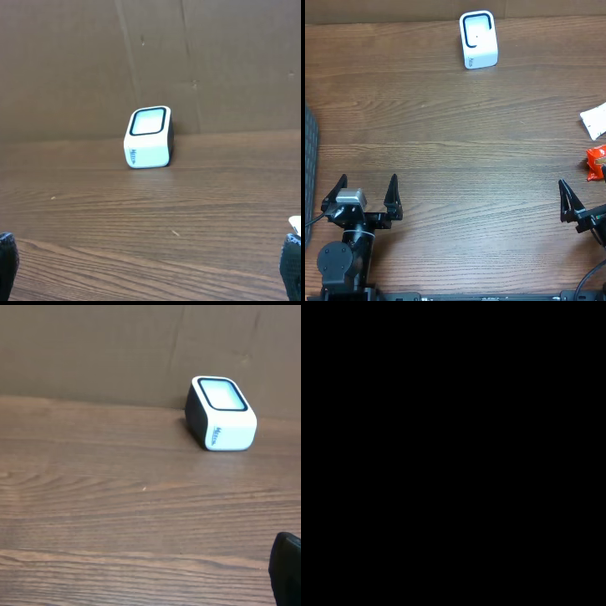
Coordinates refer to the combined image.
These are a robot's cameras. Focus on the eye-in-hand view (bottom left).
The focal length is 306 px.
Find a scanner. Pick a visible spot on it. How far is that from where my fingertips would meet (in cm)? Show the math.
Where the fingertips would meet: at (102, 549), depth ≈ 9.5 cm
Scanner: at (221, 414), depth ≈ 48.2 cm
Forward = object depth - fingertip depth = 48.2 - 9.5 = 38.7 cm
Right of the fingertips ≈ 18.4 cm
Down from the fingertips ≈ -7.8 cm
Total distance = √(forward² + right² + down²) = √(38.7² + 18.4² + (-7.8)²) = 43.6 cm
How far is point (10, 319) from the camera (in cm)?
55.6
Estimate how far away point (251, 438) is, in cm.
50.3
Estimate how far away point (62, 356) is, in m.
0.59
